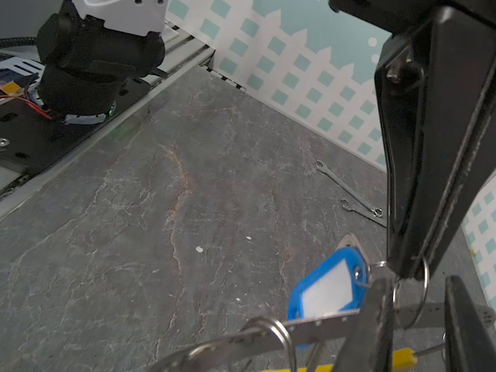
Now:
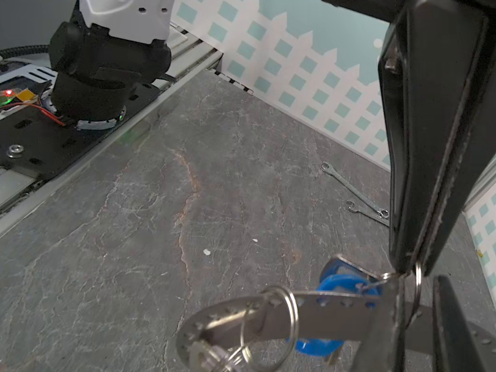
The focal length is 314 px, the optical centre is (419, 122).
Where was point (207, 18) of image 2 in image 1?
[199, 14]
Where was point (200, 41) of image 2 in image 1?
[192, 37]
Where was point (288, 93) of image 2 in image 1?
[281, 91]
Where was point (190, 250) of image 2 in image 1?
[182, 247]
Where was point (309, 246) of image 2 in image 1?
[303, 244]
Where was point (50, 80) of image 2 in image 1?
[37, 73]
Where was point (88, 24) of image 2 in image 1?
[82, 16]
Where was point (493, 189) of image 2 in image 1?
[486, 189]
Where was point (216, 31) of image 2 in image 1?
[208, 27]
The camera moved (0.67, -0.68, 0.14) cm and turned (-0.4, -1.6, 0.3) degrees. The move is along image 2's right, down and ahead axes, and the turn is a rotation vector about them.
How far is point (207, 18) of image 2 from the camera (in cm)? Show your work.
In image 1: (199, 14)
Lens distortion: small, but non-square pixels can throw off triangulation
Depth ≈ 64.1 cm
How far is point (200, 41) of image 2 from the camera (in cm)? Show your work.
In image 1: (192, 37)
Lens distortion: small, but non-square pixels can throw off triangulation
Depth ≈ 65.6 cm
